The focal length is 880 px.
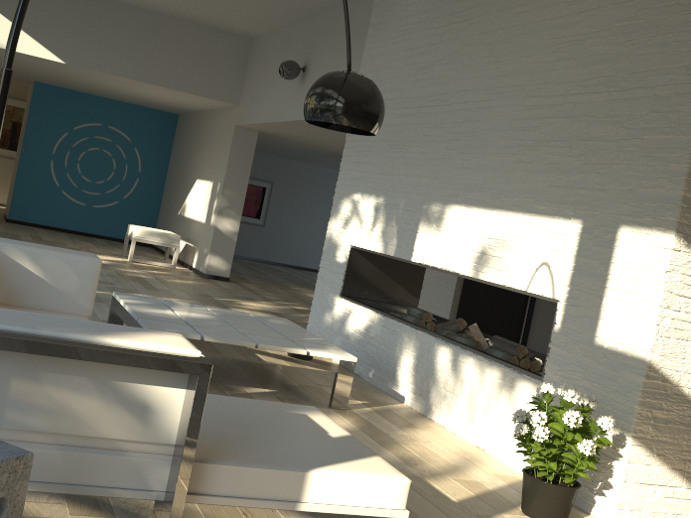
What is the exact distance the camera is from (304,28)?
9.11m

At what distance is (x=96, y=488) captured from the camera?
2.19m

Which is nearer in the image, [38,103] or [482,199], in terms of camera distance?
[482,199]

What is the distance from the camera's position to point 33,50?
32.3 ft

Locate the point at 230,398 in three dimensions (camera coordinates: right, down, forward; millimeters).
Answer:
(-400, 486, 3067)

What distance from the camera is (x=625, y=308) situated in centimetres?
400

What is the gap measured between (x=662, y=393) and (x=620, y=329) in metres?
0.32

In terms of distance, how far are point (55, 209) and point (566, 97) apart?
10.5 m

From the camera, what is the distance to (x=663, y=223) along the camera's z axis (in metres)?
3.87

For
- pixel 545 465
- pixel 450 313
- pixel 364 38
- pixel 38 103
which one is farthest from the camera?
pixel 38 103

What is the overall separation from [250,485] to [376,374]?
3.71m

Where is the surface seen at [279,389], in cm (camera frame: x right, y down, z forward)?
(-39, 77, 523)

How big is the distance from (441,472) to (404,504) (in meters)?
1.64

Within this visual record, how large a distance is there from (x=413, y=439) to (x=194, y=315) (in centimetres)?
156

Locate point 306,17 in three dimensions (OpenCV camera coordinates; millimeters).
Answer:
(-408, -2515, 9071)

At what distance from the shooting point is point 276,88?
9.62 meters

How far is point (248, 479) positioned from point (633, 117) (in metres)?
2.70

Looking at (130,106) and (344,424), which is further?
(130,106)

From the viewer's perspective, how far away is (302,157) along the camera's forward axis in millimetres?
14665

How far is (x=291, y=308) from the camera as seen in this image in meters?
9.65

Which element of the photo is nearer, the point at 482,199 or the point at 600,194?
the point at 600,194

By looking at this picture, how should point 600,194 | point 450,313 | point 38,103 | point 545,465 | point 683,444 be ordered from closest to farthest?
point 545,465, point 683,444, point 600,194, point 450,313, point 38,103

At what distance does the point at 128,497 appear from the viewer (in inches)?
87.8
